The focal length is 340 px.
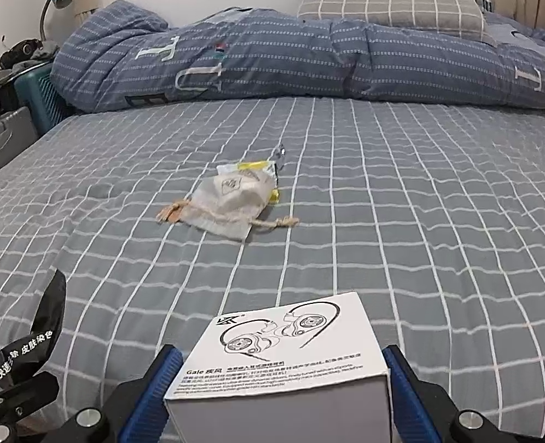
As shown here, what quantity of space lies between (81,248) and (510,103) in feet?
3.728

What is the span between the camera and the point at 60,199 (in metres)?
0.509

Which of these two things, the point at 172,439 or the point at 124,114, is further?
the point at 124,114

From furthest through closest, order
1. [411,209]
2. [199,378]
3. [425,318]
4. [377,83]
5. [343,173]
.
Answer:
[377,83] > [343,173] > [411,209] > [425,318] > [199,378]

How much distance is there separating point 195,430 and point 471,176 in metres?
0.519

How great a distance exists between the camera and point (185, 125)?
2.559 feet

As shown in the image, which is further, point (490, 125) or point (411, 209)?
point (490, 125)

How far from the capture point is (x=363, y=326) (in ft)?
0.373

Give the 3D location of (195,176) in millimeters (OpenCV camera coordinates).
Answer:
(-119, -71, 509)

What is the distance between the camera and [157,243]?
378mm

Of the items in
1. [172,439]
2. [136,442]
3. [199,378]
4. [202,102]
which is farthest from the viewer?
[202,102]

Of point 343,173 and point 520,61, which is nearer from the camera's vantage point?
point 343,173

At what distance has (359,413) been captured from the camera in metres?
0.082

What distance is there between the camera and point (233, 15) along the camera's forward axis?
88.4 centimetres

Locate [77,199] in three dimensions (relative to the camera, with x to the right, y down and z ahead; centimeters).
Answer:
(-32.4, -4.7, 49.5)

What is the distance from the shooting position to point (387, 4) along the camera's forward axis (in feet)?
2.855

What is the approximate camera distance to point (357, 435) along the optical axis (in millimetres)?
82

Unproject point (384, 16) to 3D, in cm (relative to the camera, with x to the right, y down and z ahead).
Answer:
(33.0, -64.0, 85.4)

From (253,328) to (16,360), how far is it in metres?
0.140

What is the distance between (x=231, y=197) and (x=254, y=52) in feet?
2.009

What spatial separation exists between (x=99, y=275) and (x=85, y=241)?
0.078m

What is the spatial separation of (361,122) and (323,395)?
70.0cm

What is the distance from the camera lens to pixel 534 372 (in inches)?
7.78
